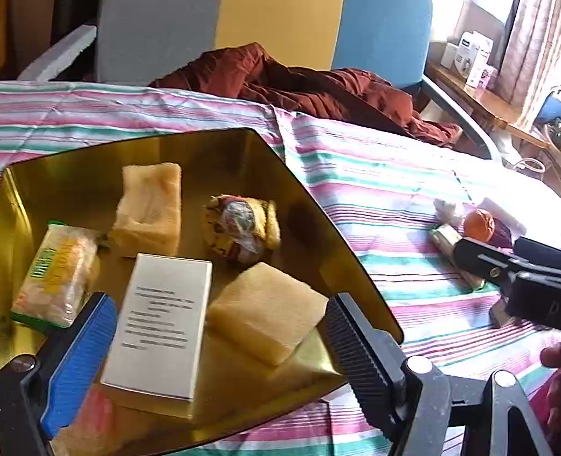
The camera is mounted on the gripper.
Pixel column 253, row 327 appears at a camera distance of 0.213 metres.
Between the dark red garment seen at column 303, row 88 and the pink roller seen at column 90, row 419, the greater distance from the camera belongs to the dark red garment.
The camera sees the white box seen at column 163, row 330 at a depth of 0.176 metres.
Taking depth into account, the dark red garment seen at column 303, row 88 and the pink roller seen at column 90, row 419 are 0.657 metres apart.
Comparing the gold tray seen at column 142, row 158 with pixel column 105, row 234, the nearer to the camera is pixel column 105, row 234.
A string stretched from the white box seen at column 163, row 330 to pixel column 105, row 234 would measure 0.137 metres.
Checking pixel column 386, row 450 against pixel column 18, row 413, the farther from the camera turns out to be pixel column 386, row 450.
